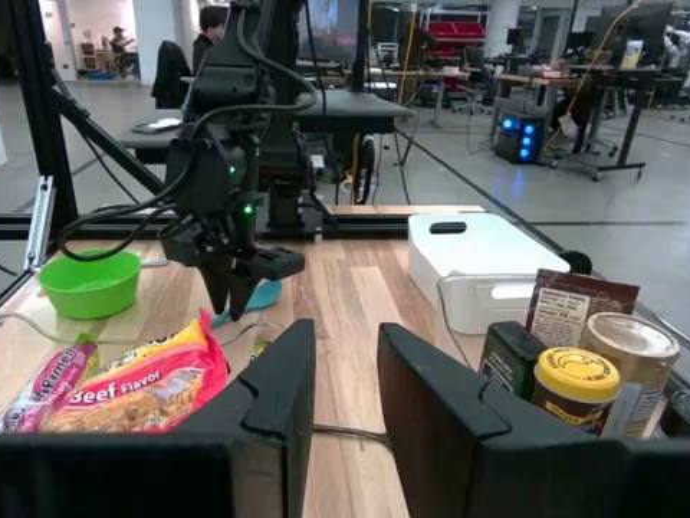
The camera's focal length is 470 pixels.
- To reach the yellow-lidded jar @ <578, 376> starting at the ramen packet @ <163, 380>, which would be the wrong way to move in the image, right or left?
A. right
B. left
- B. left
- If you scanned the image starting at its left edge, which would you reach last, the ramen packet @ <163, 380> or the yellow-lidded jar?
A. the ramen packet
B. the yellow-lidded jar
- B. the yellow-lidded jar
